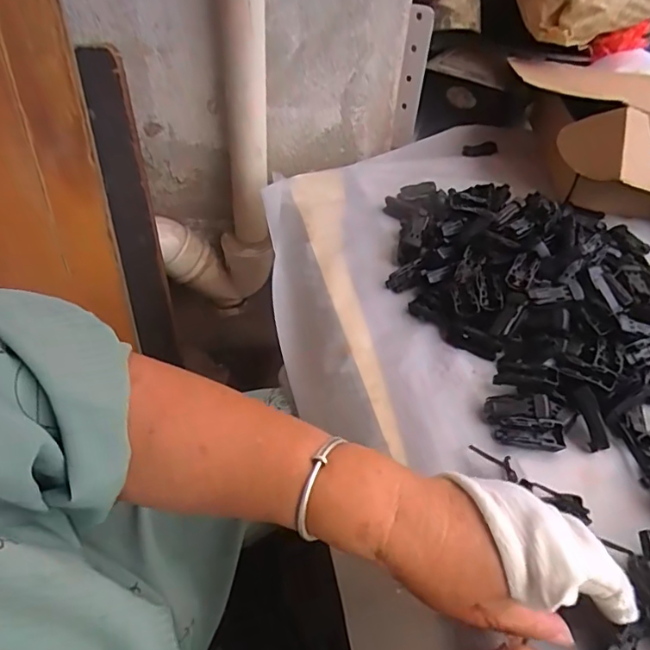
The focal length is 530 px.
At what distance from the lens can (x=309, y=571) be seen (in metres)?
0.498

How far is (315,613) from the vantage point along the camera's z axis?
0.476m

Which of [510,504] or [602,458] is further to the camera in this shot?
[602,458]

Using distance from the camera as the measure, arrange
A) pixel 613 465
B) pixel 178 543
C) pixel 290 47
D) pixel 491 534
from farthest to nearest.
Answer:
1. pixel 290 47
2. pixel 178 543
3. pixel 613 465
4. pixel 491 534

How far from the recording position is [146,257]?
75.2cm

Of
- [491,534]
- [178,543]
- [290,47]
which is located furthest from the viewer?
[290,47]

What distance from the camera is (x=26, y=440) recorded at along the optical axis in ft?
0.735

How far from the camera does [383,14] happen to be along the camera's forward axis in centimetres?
62.6

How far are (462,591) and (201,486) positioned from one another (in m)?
0.149

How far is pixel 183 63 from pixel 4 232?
1.003 feet

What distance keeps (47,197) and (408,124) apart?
501 millimetres

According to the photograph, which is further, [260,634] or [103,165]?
[103,165]

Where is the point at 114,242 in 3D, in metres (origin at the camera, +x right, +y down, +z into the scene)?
(-0.273, -0.107, 0.682)

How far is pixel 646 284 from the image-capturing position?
0.486m

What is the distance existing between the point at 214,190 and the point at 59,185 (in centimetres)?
21.7

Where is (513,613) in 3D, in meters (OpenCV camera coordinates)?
(0.098, 0.149, 0.273)

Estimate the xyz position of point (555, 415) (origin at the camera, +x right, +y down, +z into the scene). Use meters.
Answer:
(0.179, 0.070, 0.408)

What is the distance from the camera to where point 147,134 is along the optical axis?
2.275 feet

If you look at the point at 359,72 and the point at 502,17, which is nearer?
the point at 359,72

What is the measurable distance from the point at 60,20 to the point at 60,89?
6.5 centimetres

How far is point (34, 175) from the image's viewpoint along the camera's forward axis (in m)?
0.622

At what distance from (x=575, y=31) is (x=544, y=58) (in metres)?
0.086

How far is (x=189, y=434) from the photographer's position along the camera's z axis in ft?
0.972
